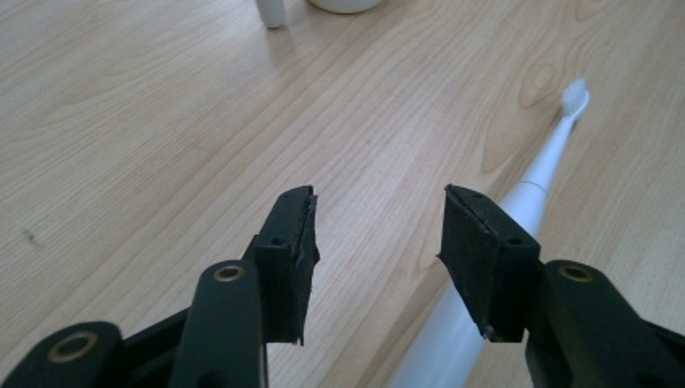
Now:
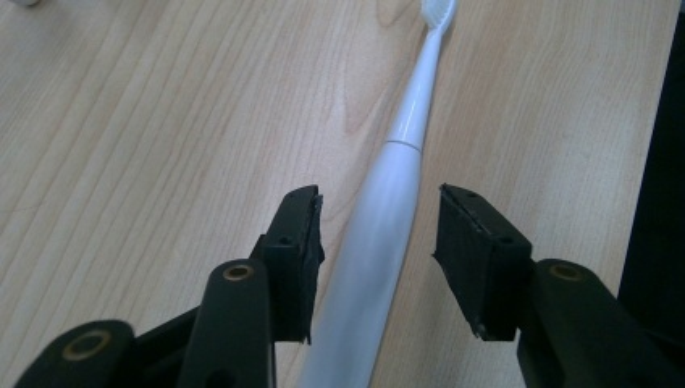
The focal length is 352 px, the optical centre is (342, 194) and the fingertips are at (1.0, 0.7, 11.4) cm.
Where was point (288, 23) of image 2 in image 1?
[451, 85]
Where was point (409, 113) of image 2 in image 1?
[541, 167]
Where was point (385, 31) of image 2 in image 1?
[523, 111]
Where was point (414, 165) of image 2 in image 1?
[540, 204]
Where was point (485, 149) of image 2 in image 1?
[592, 215]
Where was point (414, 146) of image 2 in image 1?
[543, 189]
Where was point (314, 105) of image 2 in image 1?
[459, 145]
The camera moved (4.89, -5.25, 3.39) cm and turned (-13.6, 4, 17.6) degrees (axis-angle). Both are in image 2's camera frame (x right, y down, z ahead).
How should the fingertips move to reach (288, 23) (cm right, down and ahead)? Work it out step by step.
In image 1: (451, 85)
Lens distortion: small
With the camera's turn undone = (451, 85) rotated by (13.6, -4, -17.6) degrees = (381, -40)
Disparity in x = 381 - 288 = 93 px
Pixels from centre = 381 - 342 = 39 px
Depth = (focal length * move right - pixels from centre * move ahead) / disparity = (352 * 4.89 - 39 * 3.39) / 93 = (1721.28 - 132.21) / 93 = 1589.07 / 93 = 17.1 cm
Right of the camera = (x - centre x) * depth / focal length = (288 - 342) * 17.1 / 352 = -2.6 cm
Down from the camera = (y - centre y) * depth / focal length = (23 - 194) * 17.1 / 352 = -8.3 cm
Offset = (right, down, depth) - fingertips = (-2.6, -8.3, 17.1) - (1.0, 0.7, 11.4) = (-3.6, -9.0, 5.7) cm
Would the fingertips close on that exact spot? no
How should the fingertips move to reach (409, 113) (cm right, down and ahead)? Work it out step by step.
In image 1: (541, 167)
Lens distortion: small
With the camera's turn undone = (541, 167) rotated by (13.6, -4, -17.6) degrees = (491, 25)
Disparity in y = 25 - 113 = -88 px
Pixels from centre = 25 - 194 = -169 px
Depth = (focal length * move down - pixels from centre * move ahead) / disparity = (352 * (-5.25) - (-169) * 3.39) / (-88) = (-1848 - (-572.91)) / (-88) = -1275.09 / (-88) = 14.5 cm
Right of the camera = (x - centre x) * depth / focal length = (409 - 342) * 14.5 / 352 = 2.8 cm
Down from the camera = (y - centre y) * depth / focal length = (113 - 194) * 14.5 / 352 = -3.3 cm
Offset = (right, down, depth) - fingertips = (2.8, -3.3, 14.5) - (1.0, 0.7, 11.4) = (1.8, -4.0, 3.1) cm
Would the fingertips close on that exact spot? no
